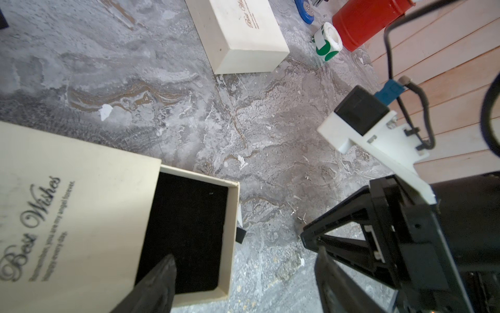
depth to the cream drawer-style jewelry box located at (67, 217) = 7.9 centimetres.
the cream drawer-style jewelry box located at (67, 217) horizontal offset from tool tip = Left 8.1 centimetres.
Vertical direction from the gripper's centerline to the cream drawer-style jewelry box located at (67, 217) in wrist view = Up.
